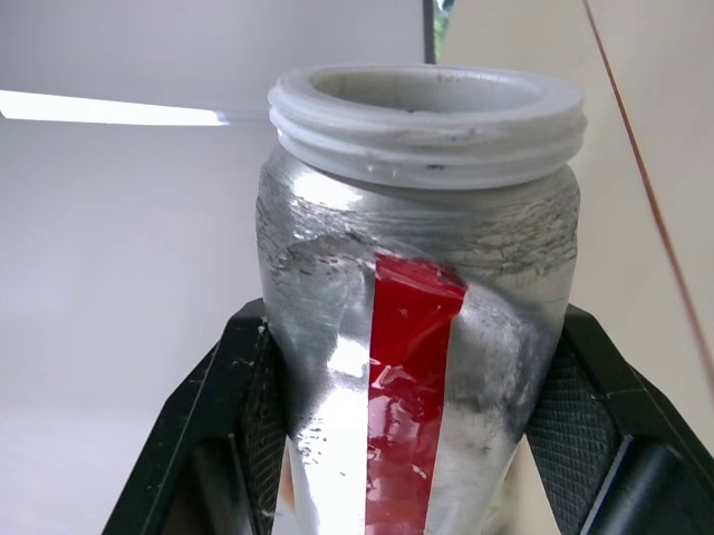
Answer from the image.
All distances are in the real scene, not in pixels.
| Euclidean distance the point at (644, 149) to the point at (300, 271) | 18.6 cm |
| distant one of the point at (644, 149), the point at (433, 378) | the point at (644, 149) |
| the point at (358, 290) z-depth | 5.8 cm |
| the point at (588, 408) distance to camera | 6.3 cm |
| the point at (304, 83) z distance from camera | 6.4 cm |
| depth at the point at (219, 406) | 6.0 cm |
